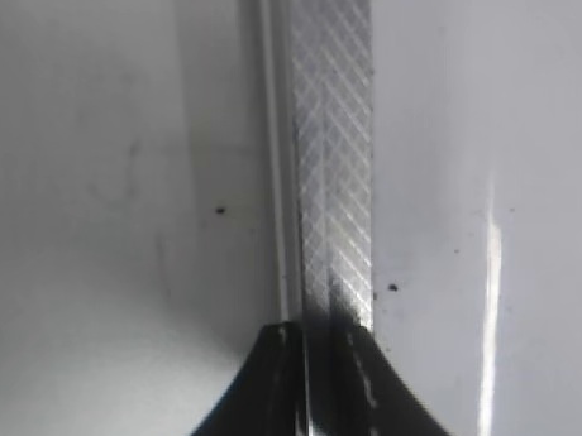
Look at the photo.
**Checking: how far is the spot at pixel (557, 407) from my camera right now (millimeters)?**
Approximately 154 millimeters.

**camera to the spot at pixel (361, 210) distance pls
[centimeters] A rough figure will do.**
Around 12 centimeters.

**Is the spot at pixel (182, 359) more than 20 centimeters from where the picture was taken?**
Nope.

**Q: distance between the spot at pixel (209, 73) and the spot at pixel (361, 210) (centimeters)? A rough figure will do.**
The distance is about 4 centimeters.

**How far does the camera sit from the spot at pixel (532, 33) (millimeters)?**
It's 123 millimeters away.

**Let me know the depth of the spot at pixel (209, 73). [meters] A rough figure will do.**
Close to 0.11 meters.

